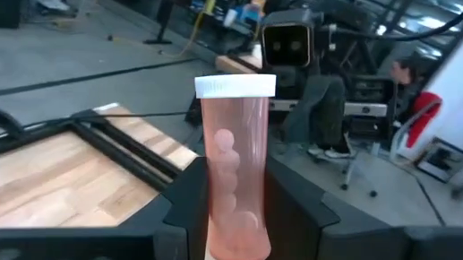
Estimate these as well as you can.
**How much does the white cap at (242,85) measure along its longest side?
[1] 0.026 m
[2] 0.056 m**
[1]

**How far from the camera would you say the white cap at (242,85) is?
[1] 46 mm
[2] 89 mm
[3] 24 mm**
[2]

